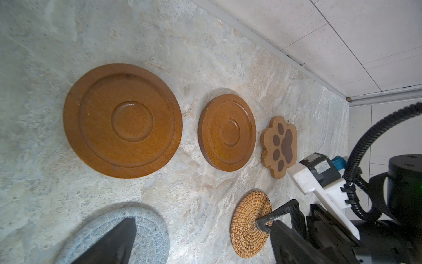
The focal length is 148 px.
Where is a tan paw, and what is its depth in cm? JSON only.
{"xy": [279, 146], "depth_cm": 30.2}
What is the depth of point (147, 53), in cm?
17.1
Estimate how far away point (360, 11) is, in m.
0.24
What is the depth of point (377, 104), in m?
0.53
